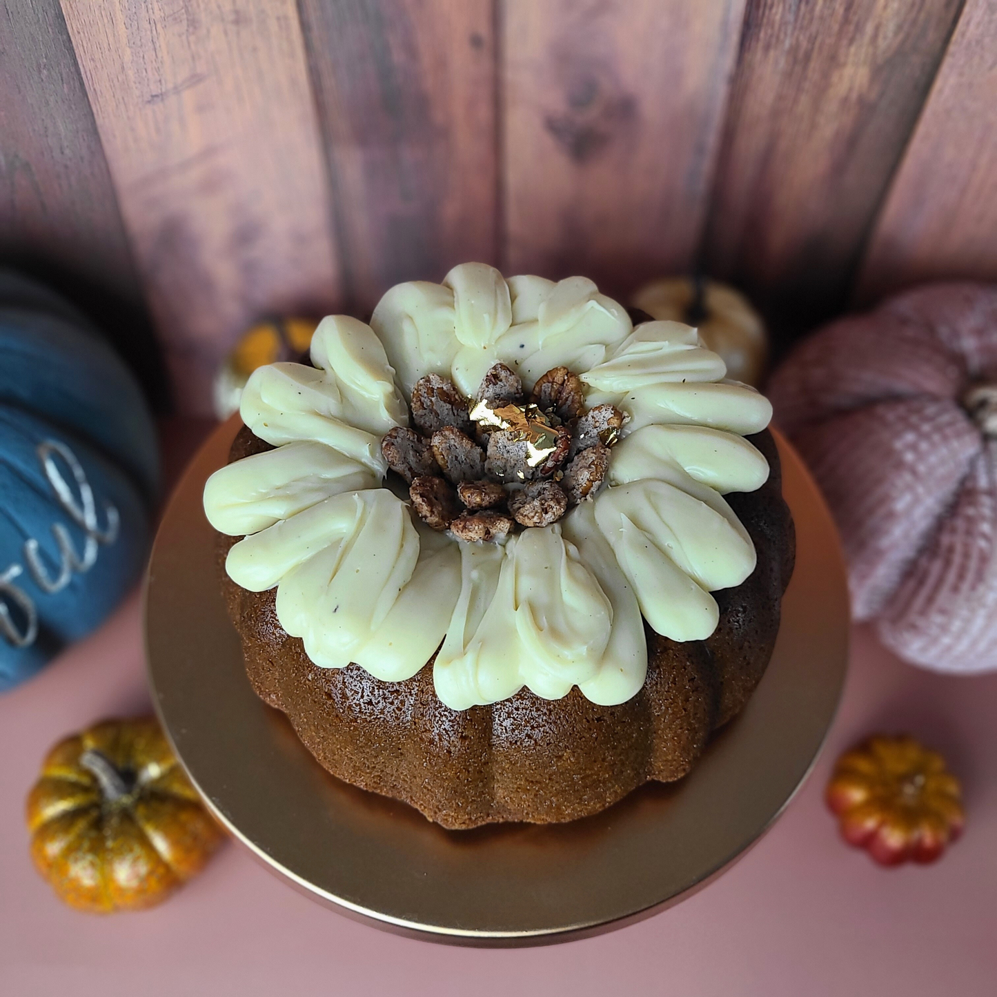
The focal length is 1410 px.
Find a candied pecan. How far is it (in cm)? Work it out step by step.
Pixel: (481, 526)
Edges: (450, 528), (515, 524)
Apparent size = sqrt((515 - 450)^2 + (528 - 524)^2) = 65 px
Actual size ≈ 2.5 cm
Depth = focal length * actual size / apparent size = 1410 * 2.5 / 65 = 54.2 cm
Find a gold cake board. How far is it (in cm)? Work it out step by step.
Pixel: (484, 860)
Edges: (176, 745), (799, 784)
Apparent size = sqrt((799 - 176)^2 + (784 - 745)^2) = 624 px
Actual size ≈ 25.7 cm
Depth = focal length * actual size / apparent size = 1410 * 25.7 / 624 = 58.1 cm
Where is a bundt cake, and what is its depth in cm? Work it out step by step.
Pixel: (504, 548)
Edges: (204, 504), (783, 587)
Apparent size = sqrt((783 - 204)^2 + (587 - 504)^2) = 585 px
Actual size ≈ 22.9 cm
Depth = focal length * actual size / apparent size = 1410 * 22.9 / 585 = 55.2 cm
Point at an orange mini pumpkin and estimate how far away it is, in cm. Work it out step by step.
Pixel: (116, 817)
Edges: (99, 724), (134, 907)
Apparent size = sqrt((134 - 99)^2 + (907 - 724)^2) = 186 px
Actual size ≈ 9.2 cm
Depth = focal length * actual size / apparent size = 1410 * 9.2 / 186 = 69.7 cm
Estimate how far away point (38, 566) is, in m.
0.683
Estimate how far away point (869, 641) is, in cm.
80.8
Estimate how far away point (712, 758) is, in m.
0.593
